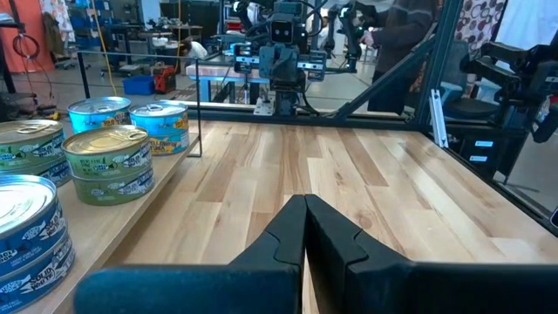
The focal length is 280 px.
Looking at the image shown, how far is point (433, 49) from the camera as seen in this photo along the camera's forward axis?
66.9cm

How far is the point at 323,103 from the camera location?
2.729 feet

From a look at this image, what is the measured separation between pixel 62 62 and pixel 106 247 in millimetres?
5289

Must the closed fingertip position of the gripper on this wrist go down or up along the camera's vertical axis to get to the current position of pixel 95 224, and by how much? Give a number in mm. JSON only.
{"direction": "down", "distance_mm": 46}

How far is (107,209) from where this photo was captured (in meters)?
0.304

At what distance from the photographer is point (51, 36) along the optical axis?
3937 millimetres

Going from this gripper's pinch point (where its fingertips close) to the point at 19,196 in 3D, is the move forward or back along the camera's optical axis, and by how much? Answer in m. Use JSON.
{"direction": "forward", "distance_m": 0.095}

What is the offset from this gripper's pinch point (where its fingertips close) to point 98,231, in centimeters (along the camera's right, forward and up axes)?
(-18.7, 16.2, -5.1)

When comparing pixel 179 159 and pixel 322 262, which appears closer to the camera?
pixel 322 262

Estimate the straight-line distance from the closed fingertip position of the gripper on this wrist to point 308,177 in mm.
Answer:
379

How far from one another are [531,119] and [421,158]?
388 millimetres

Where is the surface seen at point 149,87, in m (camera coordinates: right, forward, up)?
(-2.104, 4.512, 1.156)

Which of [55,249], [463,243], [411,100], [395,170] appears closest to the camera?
[55,249]

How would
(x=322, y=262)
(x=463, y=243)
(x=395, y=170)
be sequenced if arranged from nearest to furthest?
(x=322, y=262) → (x=463, y=243) → (x=395, y=170)

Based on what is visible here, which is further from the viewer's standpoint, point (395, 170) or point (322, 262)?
point (395, 170)

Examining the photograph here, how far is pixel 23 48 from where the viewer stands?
3.593 meters

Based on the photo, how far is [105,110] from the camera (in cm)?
41.9

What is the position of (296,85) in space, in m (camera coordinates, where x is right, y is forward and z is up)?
(0.040, 0.706, 0.186)

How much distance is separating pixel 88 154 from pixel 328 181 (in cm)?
33.8

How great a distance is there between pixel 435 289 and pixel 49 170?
0.401m

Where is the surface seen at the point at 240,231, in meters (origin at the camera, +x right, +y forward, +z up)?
(-0.050, 0.351, -0.089)

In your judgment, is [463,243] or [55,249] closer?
[55,249]

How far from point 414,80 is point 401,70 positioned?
9.0 cm

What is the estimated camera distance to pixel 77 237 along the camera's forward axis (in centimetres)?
26.3

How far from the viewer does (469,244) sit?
0.347 metres

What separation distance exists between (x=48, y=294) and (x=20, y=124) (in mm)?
255

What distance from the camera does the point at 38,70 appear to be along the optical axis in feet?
12.852
